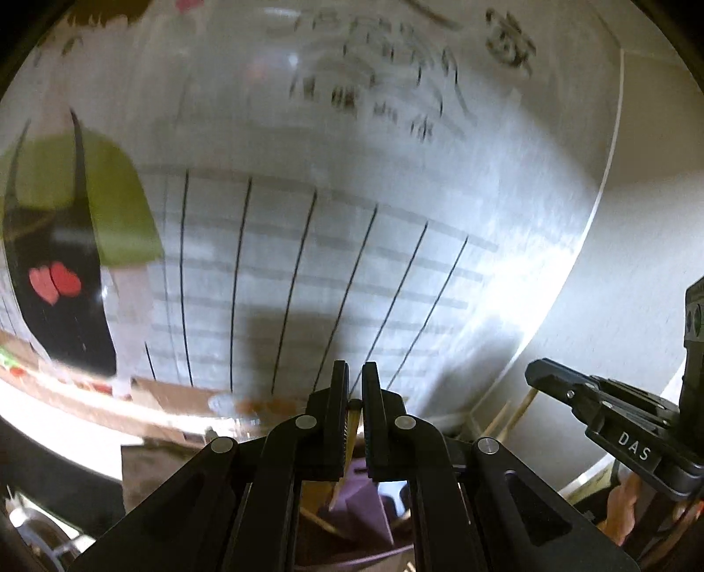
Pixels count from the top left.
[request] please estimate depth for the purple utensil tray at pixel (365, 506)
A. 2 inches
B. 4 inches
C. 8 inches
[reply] C.
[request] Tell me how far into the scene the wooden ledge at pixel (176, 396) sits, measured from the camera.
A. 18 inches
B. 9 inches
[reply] B.
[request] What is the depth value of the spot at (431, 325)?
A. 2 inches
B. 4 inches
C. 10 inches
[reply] C.
